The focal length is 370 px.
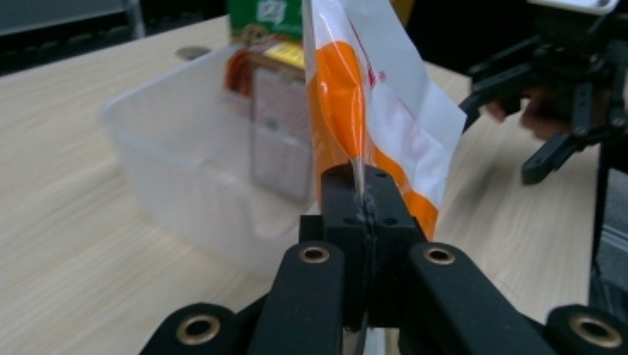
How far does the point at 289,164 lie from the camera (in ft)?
0.963

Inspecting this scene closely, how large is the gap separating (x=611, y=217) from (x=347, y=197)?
1667mm

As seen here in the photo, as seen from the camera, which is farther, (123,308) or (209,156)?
(209,156)

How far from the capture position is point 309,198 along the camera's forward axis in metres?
0.305

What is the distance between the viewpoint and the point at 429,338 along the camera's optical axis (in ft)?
0.222

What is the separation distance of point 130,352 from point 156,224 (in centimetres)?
9.6

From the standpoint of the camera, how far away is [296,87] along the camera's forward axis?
0.832ft

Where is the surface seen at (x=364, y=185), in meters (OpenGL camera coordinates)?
(0.014, -0.002, -0.100)

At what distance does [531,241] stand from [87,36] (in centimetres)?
211.8

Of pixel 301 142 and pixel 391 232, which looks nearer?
pixel 391 232

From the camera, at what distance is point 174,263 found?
264mm

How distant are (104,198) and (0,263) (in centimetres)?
7.6

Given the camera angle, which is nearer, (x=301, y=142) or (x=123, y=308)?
(x=123, y=308)

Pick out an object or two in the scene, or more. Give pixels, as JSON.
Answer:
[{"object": "orange-and-white snack bag", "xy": [377, 96]}, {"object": "clear plastic bin", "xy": [171, 139]}]

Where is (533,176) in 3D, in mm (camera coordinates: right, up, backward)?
(150, 1, -249)

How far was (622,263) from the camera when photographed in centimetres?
117.9

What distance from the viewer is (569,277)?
11.65 inches

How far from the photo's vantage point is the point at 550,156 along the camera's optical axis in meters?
0.245
